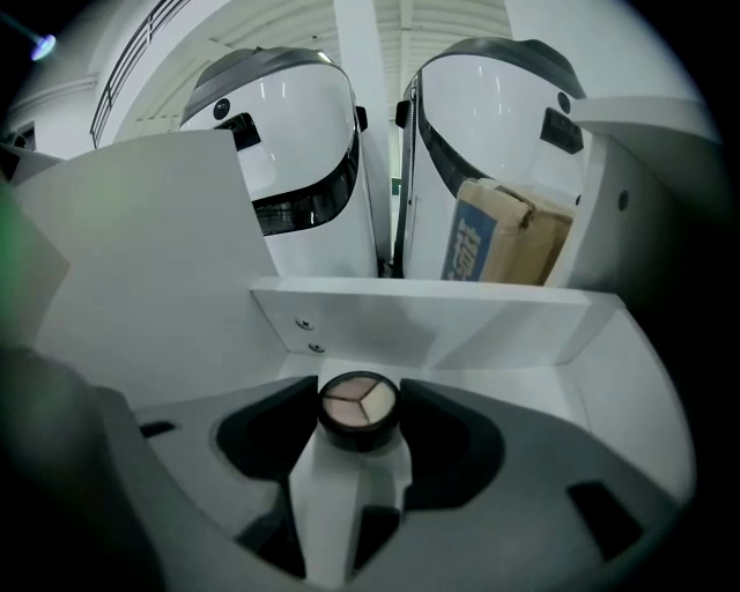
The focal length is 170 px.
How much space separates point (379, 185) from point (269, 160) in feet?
2.276

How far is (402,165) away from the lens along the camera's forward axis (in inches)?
24.12

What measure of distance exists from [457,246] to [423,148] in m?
0.400

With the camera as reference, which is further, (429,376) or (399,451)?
(429,376)

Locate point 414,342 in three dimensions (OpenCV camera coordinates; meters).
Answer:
(0.036, 0.032, 0.115)

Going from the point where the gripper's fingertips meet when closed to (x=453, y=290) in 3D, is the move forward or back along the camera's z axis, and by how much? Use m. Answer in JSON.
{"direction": "back", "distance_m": 0.020}

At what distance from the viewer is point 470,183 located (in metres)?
0.176

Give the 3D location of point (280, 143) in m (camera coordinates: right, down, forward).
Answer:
(-0.176, -0.335, 0.290)

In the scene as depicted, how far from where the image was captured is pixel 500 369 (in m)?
0.121

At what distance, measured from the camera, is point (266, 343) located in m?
0.130

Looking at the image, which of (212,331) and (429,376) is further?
(429,376)

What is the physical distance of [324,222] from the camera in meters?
0.409

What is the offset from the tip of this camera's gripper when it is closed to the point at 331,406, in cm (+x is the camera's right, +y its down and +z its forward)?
(-0.8, 0.3, -2.6)

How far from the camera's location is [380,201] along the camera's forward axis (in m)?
0.910

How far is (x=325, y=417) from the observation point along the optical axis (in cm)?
7.7

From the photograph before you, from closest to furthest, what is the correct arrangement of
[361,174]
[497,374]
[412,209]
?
1. [497,374]
2. [361,174]
3. [412,209]

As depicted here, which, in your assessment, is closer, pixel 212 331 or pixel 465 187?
pixel 212 331

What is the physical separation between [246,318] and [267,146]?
1.363 ft

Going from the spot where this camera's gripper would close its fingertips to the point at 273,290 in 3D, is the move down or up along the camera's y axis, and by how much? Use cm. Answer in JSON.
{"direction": "up", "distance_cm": 5.7}

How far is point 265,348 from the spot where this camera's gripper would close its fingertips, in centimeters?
7.5

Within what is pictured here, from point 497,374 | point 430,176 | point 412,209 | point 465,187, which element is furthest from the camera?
point 412,209

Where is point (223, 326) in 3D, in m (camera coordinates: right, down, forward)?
(-0.084, 0.018, 0.091)

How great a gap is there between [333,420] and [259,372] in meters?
0.083

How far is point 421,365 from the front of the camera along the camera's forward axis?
134mm

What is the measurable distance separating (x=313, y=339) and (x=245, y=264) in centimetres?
7.6

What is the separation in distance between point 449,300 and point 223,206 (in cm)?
14.1

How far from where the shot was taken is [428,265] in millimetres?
523
